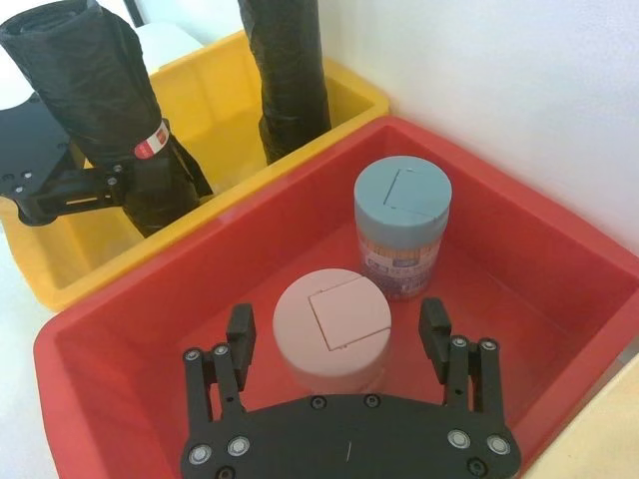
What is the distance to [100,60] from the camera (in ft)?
0.59

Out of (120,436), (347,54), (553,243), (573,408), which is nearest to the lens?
(573,408)

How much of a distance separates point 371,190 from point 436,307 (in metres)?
0.07

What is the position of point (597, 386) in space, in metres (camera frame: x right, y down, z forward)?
(0.108, 0.058, 0.151)

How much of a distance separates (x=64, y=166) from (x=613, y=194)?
0.934ft

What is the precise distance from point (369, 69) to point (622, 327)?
0.22 meters

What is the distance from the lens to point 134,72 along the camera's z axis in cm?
19.6

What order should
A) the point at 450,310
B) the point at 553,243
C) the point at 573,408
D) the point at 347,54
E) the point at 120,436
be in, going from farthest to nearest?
1. the point at 347,54
2. the point at 450,310
3. the point at 553,243
4. the point at 120,436
5. the point at 573,408

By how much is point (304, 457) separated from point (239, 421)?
0.02 meters

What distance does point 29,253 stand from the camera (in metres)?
0.21

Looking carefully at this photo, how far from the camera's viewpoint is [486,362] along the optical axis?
140mm

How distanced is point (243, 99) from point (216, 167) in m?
0.08

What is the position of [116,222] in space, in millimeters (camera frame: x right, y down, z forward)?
(-171, -14, 326)

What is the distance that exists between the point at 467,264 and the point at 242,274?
5.78 inches

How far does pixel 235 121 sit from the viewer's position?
1.240 feet

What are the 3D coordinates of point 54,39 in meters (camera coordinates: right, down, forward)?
(-0.113, -0.085, 0.165)

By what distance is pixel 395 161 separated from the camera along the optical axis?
21.3 centimetres

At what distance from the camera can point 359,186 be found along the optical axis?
0.674 feet

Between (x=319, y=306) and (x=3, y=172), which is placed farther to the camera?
(x=3, y=172)

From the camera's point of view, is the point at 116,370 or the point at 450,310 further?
the point at 450,310

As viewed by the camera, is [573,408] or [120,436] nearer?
[573,408]

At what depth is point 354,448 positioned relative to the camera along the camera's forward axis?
9.7cm

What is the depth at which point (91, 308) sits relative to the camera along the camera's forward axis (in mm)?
192
